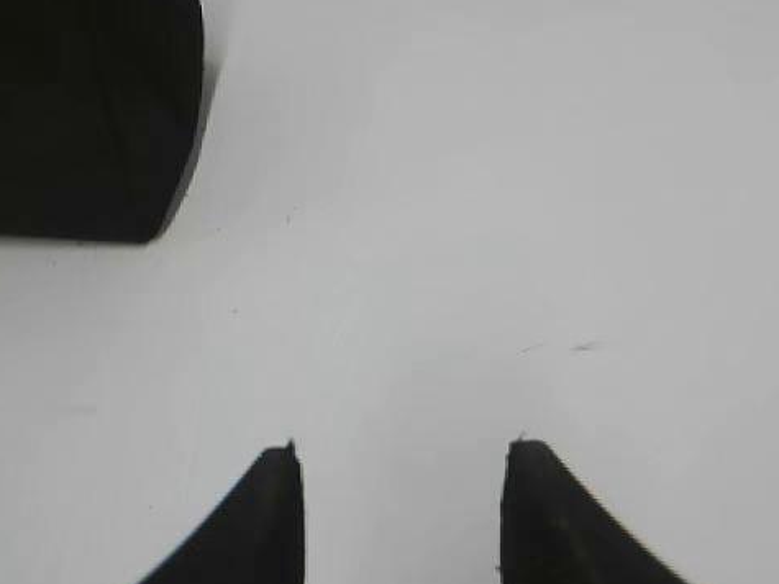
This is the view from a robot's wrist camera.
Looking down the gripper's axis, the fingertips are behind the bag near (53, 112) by 26.4cm.
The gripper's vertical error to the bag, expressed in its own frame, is 1.9cm up.
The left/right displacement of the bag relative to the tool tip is 14.8cm to the left.
